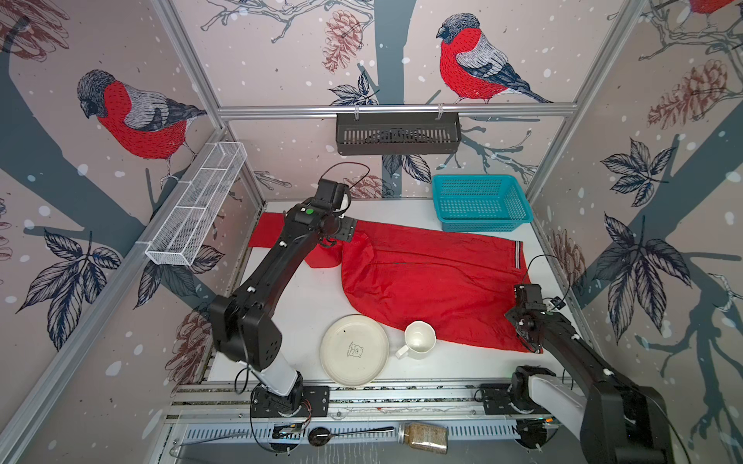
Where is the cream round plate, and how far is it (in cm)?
(354, 350), 83.2 cm
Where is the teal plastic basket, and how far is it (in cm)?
(491, 202), 124.0 cm
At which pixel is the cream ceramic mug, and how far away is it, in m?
(420, 336), 0.817 m
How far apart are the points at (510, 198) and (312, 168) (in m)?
0.840
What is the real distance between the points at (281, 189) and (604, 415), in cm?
122.7
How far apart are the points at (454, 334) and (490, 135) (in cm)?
72.4
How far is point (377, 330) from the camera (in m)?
0.864
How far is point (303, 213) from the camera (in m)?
0.579
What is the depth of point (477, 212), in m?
1.200
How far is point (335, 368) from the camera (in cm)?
80.2
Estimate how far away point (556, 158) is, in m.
1.083
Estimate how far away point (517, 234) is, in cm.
111.4
